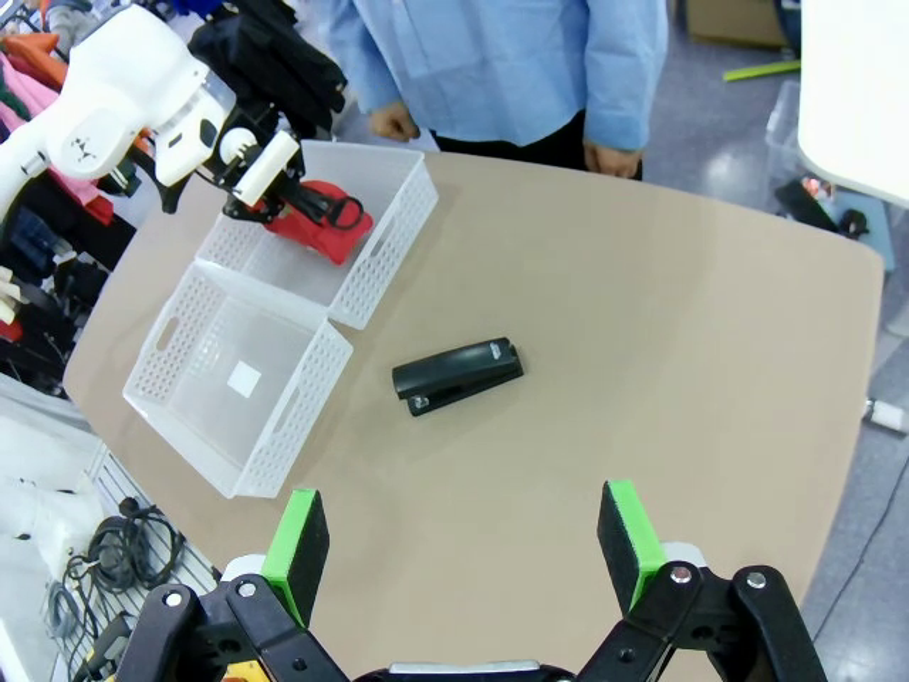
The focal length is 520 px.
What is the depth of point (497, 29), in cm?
51.0
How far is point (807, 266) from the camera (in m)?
0.416
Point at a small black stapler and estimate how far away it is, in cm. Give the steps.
Pixel: (431, 382)
Edge pixels: (398, 394), (515, 349)
Size in pixels = √((515 − 398)² + (394 − 349)²) = 125 px
Real size ≈ 11.3 cm
Depth = focal length × real size ÷ size in pixels = 520 × 11.3 ÷ 125 = 47.0 cm
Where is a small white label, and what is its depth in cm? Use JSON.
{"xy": [245, 377], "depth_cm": 61.9}
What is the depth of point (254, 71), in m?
1.843
